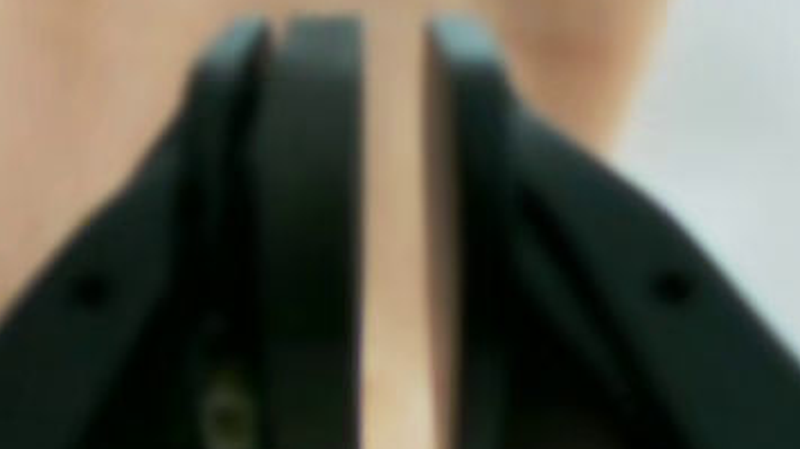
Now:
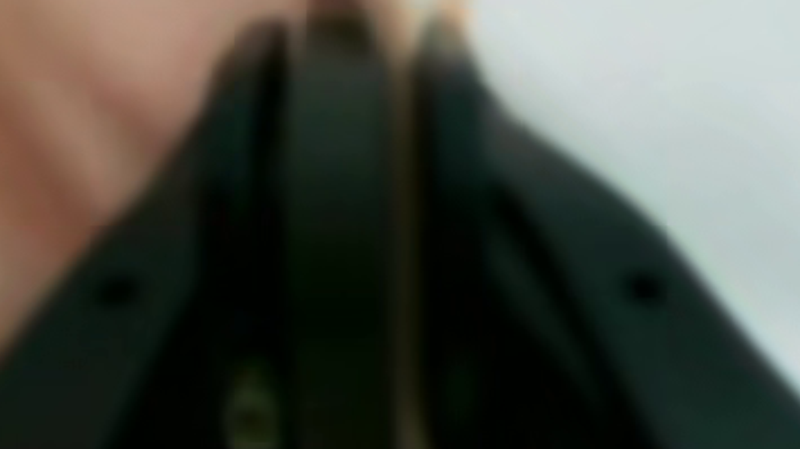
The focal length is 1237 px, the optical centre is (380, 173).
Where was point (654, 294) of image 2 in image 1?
on the gripper
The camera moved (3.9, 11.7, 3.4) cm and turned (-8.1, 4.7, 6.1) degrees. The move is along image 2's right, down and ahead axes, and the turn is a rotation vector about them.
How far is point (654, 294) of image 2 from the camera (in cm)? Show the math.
Same point in image 1: it moves with the camera, so can't triangulate
Depth ≈ 8.5 cm
